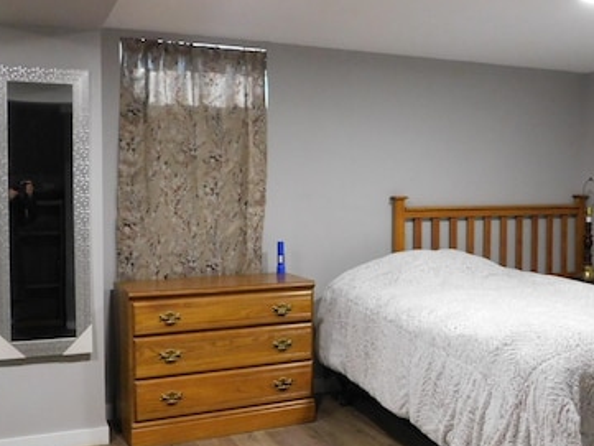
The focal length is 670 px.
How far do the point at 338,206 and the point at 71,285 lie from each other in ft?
5.49

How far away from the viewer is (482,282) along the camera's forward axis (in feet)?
12.0

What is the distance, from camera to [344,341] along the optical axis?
12.0ft

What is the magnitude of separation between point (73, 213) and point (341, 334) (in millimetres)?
1543

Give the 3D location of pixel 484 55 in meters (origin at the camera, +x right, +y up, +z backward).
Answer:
(1.21, 1.08, -4.27)

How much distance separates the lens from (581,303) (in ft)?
10.1

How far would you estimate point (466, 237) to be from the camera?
452 centimetres

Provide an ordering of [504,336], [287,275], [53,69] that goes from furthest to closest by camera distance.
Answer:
[287,275] → [53,69] → [504,336]

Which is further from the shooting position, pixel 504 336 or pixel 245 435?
pixel 245 435

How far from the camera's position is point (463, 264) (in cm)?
389

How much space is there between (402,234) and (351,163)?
0.57 meters

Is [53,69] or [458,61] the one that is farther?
[458,61]

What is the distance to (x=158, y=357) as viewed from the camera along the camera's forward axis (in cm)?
331

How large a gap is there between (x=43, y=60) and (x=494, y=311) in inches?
93.3

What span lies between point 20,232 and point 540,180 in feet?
11.5

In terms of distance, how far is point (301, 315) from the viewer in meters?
3.62

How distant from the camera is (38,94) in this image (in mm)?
3188

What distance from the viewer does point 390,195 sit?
14.2 ft

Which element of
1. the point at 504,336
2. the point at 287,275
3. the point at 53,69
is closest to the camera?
the point at 504,336

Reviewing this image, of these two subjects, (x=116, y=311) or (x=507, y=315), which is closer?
(x=507, y=315)

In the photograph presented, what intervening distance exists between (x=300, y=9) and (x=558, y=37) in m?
1.55

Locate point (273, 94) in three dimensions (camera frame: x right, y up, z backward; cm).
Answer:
(-13, 76, -399)

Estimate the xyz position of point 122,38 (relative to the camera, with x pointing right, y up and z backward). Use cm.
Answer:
(-94, 100, -365)
